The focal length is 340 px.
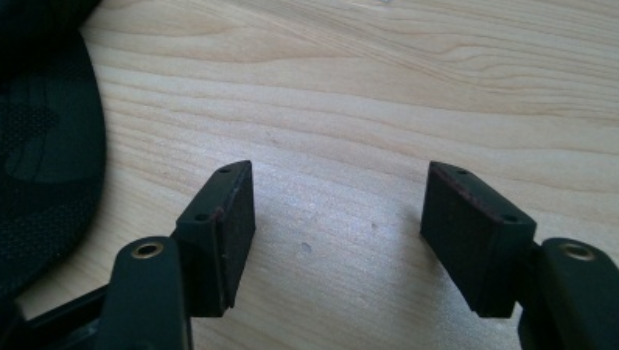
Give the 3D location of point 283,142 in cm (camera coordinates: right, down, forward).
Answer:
(-1.0, -1.3, 13.2)

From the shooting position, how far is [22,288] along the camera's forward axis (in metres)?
0.101

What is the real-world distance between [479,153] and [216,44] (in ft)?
0.406

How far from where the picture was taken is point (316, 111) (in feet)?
0.457

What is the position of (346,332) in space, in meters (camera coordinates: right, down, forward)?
(0.011, 0.047, 0.100)

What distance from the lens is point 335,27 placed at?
16.3 cm

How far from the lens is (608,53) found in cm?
15.7

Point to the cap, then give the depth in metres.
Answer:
[38, 145], 0.120 metres

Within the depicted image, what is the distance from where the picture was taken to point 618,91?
0.146m

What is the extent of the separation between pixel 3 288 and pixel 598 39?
0.257 metres

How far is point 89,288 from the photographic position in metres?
0.105

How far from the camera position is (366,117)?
138mm

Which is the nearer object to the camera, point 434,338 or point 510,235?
point 510,235

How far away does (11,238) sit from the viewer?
10.4 cm

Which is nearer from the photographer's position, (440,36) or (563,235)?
(563,235)

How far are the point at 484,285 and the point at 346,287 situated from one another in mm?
46

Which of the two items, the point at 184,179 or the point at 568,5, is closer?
the point at 184,179
